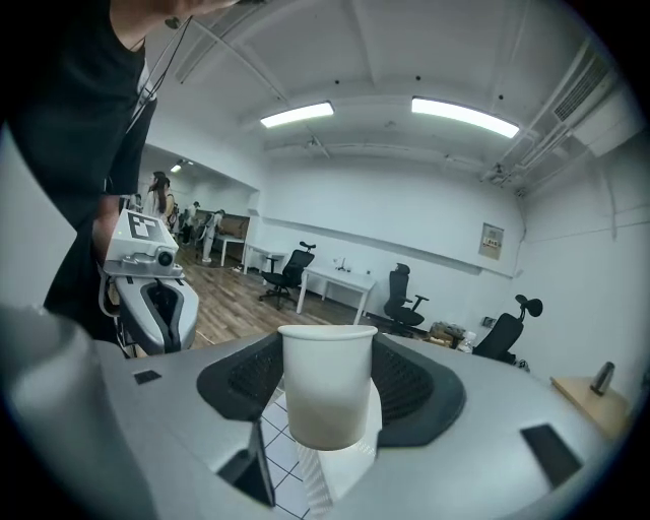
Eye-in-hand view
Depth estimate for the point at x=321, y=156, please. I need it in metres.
3.08
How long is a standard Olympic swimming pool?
An Olympic swimming pool is 50 metres long.
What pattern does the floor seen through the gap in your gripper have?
It has white square tiles separated by dark lines.
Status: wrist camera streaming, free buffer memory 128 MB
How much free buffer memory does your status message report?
It reports 128 MB of free buffer memory.
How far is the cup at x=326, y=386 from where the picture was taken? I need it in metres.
0.06
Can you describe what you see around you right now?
I'm in a white-walled room with wood-look flooring, bright ceiling lights, white desks and black office chairs. A white cup is right in front of me between dark gripper pads, and someone in dark clothes stands at the left. More people are visible in the background on the left.
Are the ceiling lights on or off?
They are on.
